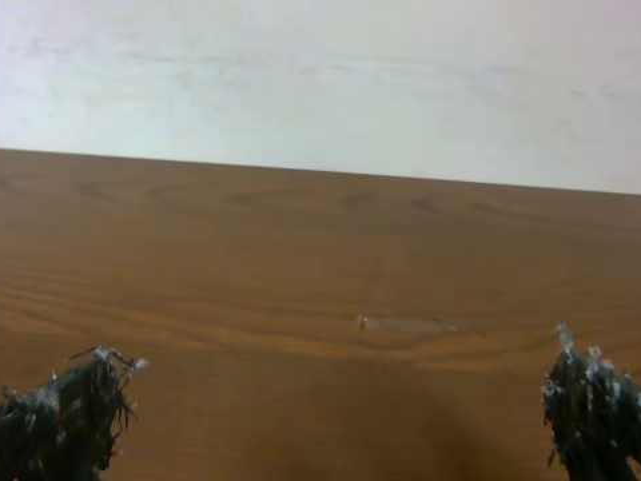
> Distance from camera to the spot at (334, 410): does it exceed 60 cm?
No.
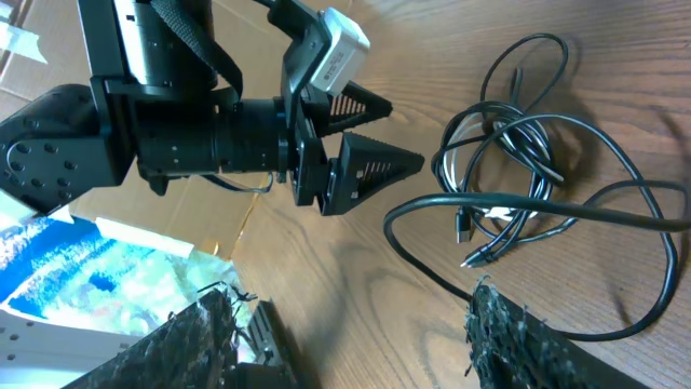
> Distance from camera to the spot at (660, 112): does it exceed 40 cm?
No.
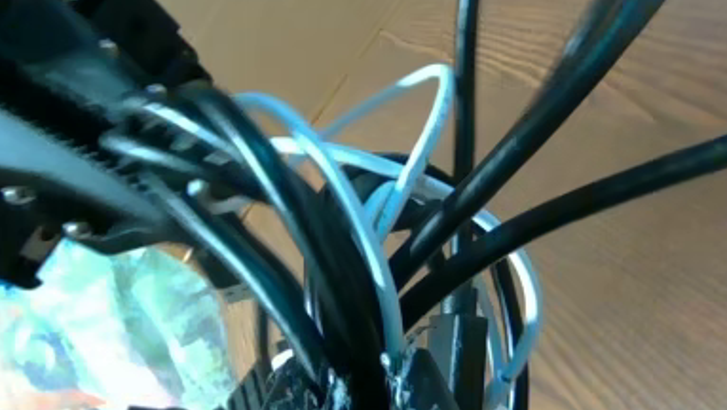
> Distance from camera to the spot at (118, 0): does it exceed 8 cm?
Yes.
